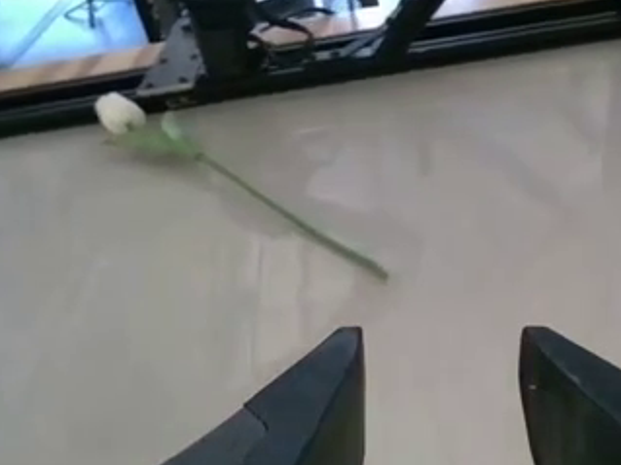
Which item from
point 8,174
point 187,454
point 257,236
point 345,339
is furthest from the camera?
point 8,174

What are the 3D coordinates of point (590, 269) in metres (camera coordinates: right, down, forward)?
(0.152, 0.020, 0.326)

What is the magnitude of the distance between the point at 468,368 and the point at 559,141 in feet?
0.69

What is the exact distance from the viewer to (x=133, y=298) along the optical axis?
387 millimetres

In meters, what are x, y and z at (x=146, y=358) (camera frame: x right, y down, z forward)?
(-0.085, 0.068, 0.345)

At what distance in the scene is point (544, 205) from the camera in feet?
1.23

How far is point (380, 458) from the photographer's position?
26.8cm

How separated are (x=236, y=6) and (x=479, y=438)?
16.04 inches

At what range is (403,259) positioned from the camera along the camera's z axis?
0.36m

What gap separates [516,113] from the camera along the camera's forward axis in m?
0.47

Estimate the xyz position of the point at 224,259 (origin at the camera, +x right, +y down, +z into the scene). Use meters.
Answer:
(-0.051, 0.017, 0.398)

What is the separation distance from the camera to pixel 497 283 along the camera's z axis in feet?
1.09

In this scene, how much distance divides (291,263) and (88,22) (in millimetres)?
3437

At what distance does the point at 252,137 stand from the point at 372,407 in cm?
28.4

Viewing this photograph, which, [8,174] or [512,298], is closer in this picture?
[512,298]

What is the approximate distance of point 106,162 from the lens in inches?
20.71

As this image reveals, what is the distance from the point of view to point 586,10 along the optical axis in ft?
1.84

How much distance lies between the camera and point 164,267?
0.41 meters

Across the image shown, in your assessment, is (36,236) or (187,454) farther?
(36,236)

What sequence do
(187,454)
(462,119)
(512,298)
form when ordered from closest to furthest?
(187,454) < (512,298) < (462,119)

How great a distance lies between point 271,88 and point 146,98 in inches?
4.27

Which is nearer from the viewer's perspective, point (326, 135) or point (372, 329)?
point (372, 329)

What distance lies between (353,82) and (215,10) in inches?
5.05
